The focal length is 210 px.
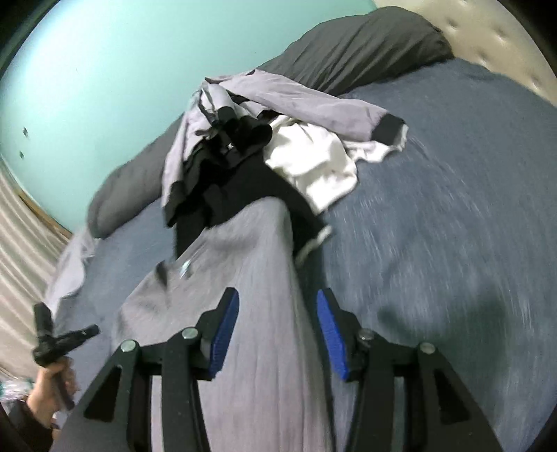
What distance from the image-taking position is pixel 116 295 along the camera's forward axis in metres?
0.48

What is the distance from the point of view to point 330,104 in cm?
31.7

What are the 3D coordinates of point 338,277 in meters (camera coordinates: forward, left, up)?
(0.220, -0.065, -0.041)

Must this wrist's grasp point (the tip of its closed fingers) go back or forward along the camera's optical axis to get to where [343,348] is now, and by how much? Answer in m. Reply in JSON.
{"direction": "back", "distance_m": 0.059}

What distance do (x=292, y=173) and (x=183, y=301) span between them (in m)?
0.25

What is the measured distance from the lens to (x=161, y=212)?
62.6 centimetres

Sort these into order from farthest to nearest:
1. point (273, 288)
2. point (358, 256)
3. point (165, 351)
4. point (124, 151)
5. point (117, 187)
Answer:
1. point (124, 151)
2. point (117, 187)
3. point (358, 256)
4. point (273, 288)
5. point (165, 351)

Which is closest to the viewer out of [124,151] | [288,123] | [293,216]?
[293,216]

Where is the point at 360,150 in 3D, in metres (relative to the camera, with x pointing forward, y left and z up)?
(0.310, -0.134, 0.145)

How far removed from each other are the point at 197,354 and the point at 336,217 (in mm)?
239

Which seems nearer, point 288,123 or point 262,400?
point 262,400

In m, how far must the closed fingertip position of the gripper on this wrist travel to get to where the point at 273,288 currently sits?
0.06

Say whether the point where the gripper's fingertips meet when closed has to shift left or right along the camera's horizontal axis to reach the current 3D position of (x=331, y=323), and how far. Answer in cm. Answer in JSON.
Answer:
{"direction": "right", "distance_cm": 2.3}

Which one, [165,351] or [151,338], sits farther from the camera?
[151,338]

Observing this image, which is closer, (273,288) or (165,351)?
(165,351)

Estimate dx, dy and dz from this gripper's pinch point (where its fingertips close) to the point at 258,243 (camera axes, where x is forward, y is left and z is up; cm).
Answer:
(8.9, 2.0, 3.2)

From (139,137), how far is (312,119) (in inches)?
40.07

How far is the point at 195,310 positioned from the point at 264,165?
0.726ft

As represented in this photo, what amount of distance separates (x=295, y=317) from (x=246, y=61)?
0.97m

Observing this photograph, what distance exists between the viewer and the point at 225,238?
25.6 centimetres

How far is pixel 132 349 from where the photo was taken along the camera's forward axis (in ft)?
0.20

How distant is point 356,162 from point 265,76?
26.9cm

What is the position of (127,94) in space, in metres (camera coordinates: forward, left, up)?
(0.676, 0.744, 0.720)

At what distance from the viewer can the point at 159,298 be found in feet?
1.04

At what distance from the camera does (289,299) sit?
0.579 feet

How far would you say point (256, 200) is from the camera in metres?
0.28

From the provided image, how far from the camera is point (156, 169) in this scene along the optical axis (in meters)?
0.67
